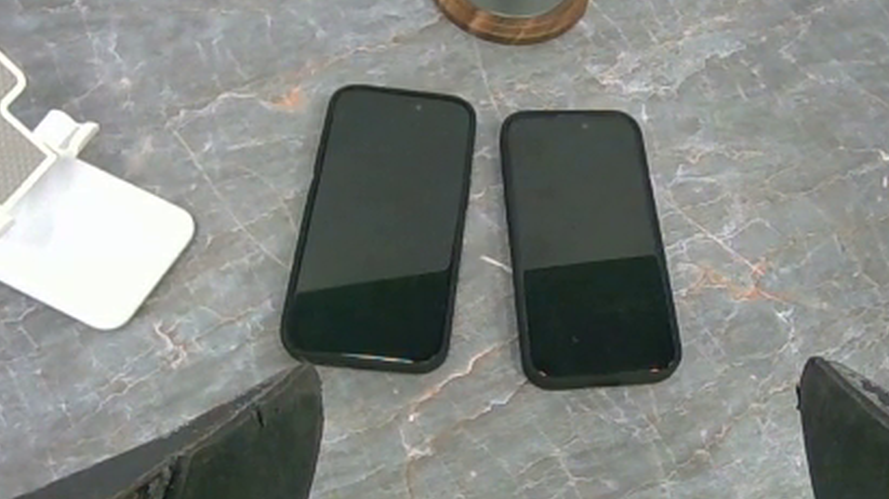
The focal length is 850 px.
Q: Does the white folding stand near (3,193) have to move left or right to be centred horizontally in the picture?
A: right
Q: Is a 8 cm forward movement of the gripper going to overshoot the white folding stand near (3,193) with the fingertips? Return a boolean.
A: false
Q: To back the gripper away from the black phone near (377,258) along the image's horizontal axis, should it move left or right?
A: right
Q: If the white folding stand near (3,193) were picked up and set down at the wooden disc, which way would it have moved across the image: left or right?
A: right
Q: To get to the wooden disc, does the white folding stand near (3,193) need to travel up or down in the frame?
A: up
